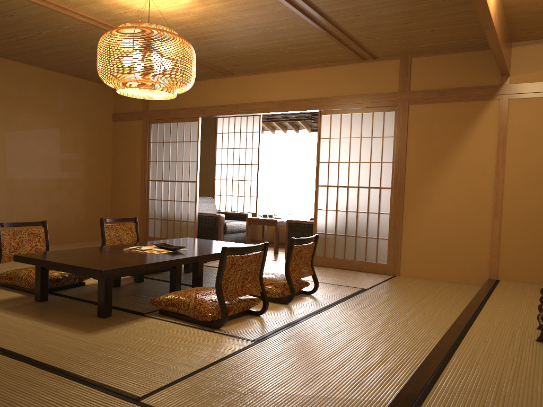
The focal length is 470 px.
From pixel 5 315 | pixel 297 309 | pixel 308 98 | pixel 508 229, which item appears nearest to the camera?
pixel 5 315

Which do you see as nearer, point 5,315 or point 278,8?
point 5,315

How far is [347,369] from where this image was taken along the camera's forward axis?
2462 mm

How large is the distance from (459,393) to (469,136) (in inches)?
142

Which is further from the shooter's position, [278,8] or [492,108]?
[492,108]

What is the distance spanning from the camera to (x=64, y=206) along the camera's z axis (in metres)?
7.04

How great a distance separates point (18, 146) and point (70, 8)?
282 cm

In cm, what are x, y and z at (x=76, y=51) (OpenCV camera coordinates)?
(-236, -195, 569)

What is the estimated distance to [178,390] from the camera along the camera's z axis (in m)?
2.12

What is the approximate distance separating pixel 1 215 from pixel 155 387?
5.16 m

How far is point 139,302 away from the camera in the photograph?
3687 millimetres

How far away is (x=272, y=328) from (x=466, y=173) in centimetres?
301

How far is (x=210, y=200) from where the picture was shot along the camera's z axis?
795 centimetres

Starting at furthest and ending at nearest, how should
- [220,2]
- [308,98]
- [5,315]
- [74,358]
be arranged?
[308,98], [220,2], [5,315], [74,358]

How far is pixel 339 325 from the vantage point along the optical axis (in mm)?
3273

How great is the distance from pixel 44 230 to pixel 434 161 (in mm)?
4054

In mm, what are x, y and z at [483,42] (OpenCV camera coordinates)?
(2143, -1724, 4744)

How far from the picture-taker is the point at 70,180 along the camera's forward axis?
7.09 m

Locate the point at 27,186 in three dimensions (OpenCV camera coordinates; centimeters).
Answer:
(-338, -37, 651)

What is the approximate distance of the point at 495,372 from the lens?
225 cm

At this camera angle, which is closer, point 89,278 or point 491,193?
point 89,278

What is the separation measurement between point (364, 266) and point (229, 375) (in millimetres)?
3527

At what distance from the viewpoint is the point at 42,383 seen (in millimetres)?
2135
